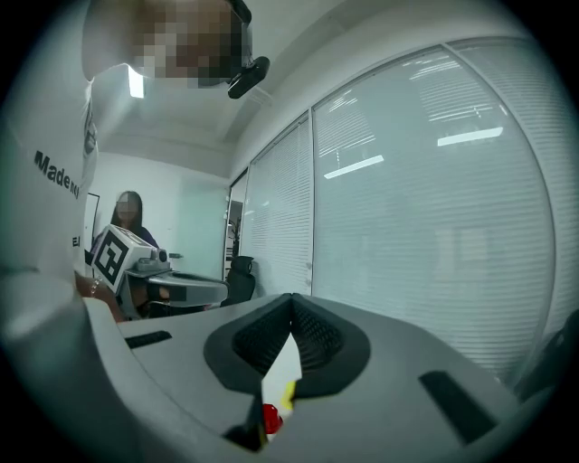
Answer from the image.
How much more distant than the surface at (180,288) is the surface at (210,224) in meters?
2.03

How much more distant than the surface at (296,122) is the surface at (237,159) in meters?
1.19

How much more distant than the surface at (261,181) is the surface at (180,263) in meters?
0.39

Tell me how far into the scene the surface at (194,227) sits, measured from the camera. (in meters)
2.00

